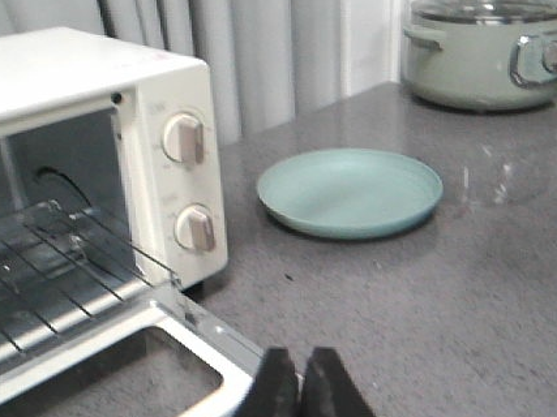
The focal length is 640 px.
[INFO] which farther the spot at pixel [235, 168] vs the spot at pixel [287, 127]: The spot at pixel [287, 127]
[INFO] the spot at pixel [226, 202] depth estimate: 72.0 centimetres
[INFO] range to the spot at pixel [185, 177]: 47.4 centimetres
[INFO] camera-to-spot at pixel [513, 123] distance: 88.2 centimetres
[INFO] the spot at pixel [543, 14] depth from viewpoint: 86.4 centimetres
[INFO] line length the spot at pixel [287, 127] to the spot at pixel [543, 14]: 37.8 centimetres
